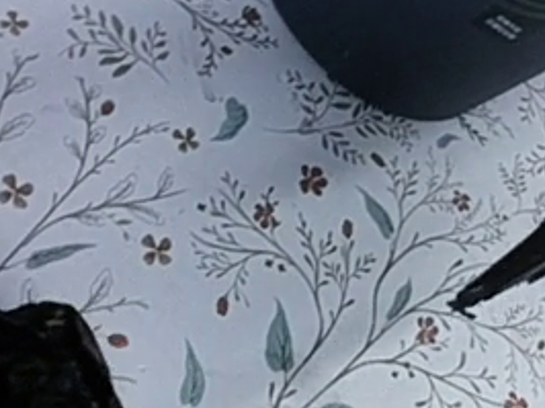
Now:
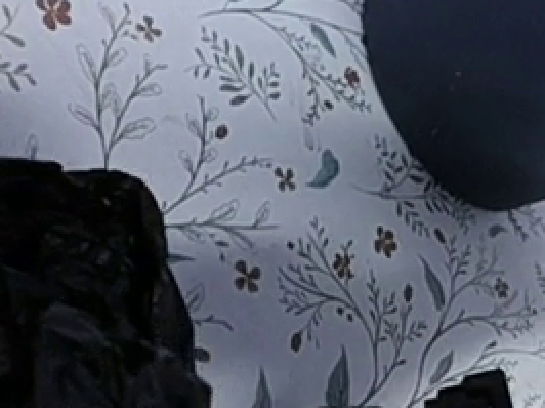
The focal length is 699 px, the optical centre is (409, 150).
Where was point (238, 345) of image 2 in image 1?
[157, 322]
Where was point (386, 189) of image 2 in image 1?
[306, 124]
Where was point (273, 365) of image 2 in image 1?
[200, 335]
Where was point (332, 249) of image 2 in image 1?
[251, 200]
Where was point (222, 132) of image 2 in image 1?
[108, 107]
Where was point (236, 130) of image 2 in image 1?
[123, 101]
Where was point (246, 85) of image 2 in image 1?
[129, 52]
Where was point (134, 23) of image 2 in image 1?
out of view
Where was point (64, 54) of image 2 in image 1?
out of view
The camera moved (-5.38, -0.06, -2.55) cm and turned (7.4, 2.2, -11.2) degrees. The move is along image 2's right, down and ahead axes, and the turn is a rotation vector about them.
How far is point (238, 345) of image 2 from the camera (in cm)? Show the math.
Match in image 1: (157, 322)
Lens distortion: too large to triangulate
Depth: about 26.8 cm
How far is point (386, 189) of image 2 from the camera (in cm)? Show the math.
Match in image 1: (306, 124)
Lens distortion: small
With the camera's turn undone = (306, 124) rotated by (-7.4, -2.2, 11.2) degrees = (277, 192)
Shift in x = 277 - 386 = -109 px
Pixels from centre = 277 - 409 = -132 px
Depth = (focal length * move right - pixels from centre * move ahead) / shift = (699 * (-5.38) - (-132) * (-2.55)) / (-109) = (-3760.62 - 336.6) / (-109) = -4097.22 / (-109) = 37.6 cm
